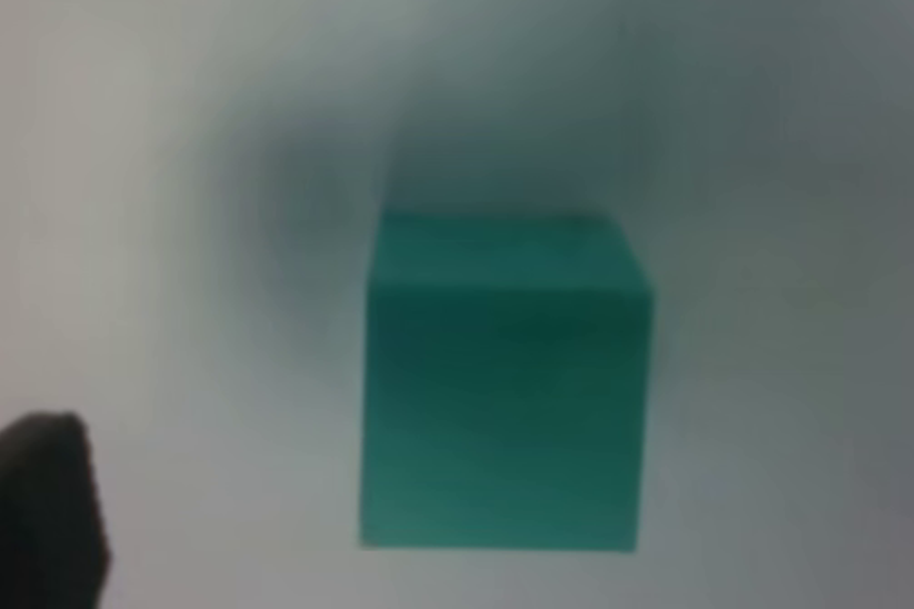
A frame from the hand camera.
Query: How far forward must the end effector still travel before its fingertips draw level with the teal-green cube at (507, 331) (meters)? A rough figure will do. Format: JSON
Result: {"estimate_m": 0.03}
